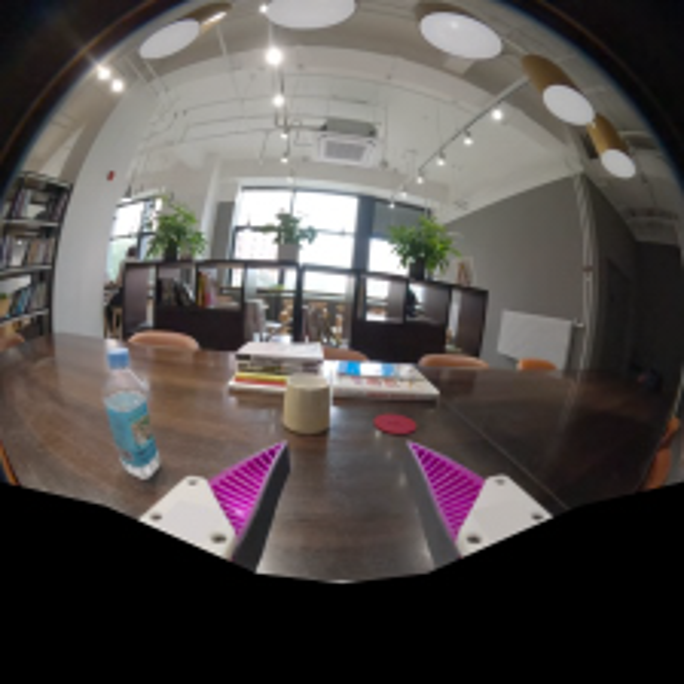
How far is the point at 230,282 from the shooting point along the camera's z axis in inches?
238.07

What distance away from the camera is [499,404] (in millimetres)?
648

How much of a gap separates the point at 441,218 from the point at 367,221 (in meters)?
1.913

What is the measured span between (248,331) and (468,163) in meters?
4.936

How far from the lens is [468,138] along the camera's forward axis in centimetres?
191.5

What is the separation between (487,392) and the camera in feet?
2.495

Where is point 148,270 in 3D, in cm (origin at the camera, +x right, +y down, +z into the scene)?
(-178.9, -65.1, 189.7)

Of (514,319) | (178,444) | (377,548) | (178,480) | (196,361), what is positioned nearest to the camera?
(377,548)

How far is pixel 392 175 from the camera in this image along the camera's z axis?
5.222 m

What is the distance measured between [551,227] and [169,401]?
432.7 cm

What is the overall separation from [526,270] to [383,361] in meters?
3.074

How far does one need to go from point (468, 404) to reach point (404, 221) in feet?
20.765

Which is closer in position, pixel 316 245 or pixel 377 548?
pixel 377 548

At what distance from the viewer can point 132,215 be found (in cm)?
460.8

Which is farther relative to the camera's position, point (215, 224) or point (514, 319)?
point (215, 224)

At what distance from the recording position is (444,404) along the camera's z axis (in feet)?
2.126

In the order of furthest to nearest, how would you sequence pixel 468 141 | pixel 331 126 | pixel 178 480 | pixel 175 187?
pixel 175 187
pixel 331 126
pixel 468 141
pixel 178 480

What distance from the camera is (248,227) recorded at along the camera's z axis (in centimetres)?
550.6

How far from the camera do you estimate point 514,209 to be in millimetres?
3366

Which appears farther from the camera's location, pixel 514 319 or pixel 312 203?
pixel 312 203

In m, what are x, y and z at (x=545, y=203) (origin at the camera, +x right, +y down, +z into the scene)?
(3.000, -2.048, 2.637)

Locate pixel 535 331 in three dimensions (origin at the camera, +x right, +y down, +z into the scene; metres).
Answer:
(2.637, -0.134, 2.943)

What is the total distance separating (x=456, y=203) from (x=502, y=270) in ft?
7.478
